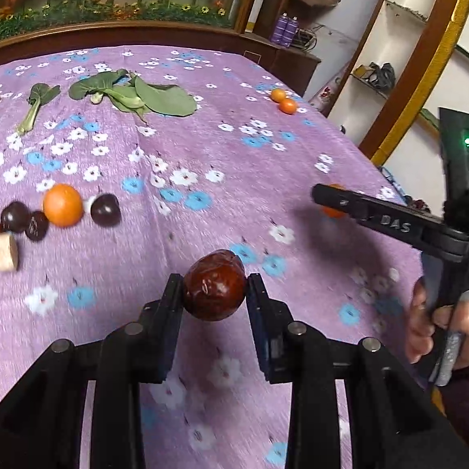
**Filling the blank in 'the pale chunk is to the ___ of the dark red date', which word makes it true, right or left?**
left

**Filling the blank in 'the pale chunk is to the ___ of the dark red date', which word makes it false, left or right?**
right

